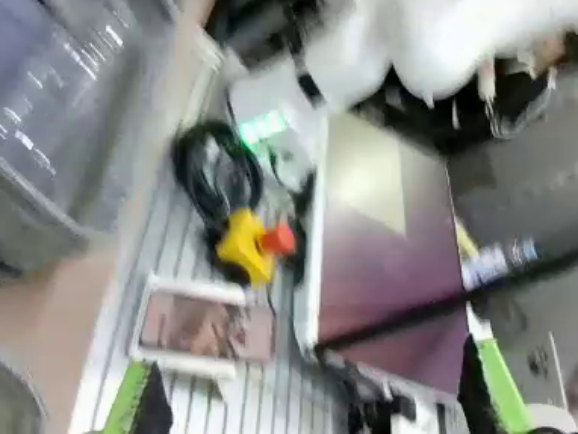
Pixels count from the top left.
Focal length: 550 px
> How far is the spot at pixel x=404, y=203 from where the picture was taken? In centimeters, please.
around 112.4 cm
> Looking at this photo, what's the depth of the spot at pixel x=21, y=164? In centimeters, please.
around 37.3 cm
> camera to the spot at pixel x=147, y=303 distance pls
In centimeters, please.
around 60.1 cm
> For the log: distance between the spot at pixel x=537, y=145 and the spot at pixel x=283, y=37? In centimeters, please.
around 194.9 cm
